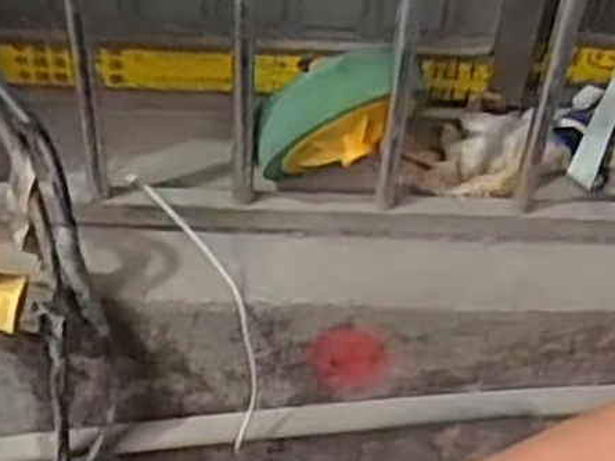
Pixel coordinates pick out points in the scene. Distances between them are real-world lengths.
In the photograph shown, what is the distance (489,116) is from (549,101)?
121 millimetres

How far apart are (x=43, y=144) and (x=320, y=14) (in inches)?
12.33

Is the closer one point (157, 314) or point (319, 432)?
point (157, 314)

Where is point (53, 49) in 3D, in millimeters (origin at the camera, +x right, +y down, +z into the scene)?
(-218, -156, 935)

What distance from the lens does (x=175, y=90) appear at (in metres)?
0.963

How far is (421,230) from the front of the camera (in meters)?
0.883

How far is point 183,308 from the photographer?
0.849 meters

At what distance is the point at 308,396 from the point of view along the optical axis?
0.944 meters

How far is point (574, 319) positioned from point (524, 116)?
18.5 centimetres

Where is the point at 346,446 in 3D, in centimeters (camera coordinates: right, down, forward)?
(3.8, 20.5, 100.9)

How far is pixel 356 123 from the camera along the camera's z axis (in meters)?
0.826

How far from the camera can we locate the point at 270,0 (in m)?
0.916

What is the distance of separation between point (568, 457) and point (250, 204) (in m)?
0.466

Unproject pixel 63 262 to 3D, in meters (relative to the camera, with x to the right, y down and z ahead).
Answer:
(-0.179, 0.024, 0.796)

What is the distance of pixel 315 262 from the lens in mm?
876

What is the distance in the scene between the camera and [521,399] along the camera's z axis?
3.042 ft

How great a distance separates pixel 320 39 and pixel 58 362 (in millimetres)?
345

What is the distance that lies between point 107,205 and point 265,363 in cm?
18.6

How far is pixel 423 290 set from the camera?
865mm
